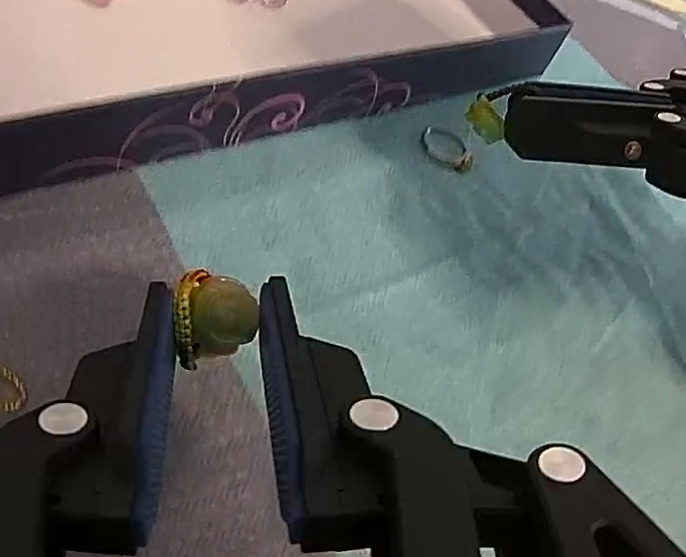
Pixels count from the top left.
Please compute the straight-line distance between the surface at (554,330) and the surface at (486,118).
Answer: 7.2 cm
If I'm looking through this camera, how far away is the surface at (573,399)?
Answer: 18.5 cm
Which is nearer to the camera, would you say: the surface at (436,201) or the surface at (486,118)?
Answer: The surface at (486,118)
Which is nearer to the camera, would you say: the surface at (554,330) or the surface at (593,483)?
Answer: The surface at (593,483)
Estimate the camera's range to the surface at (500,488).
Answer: 8.3 cm
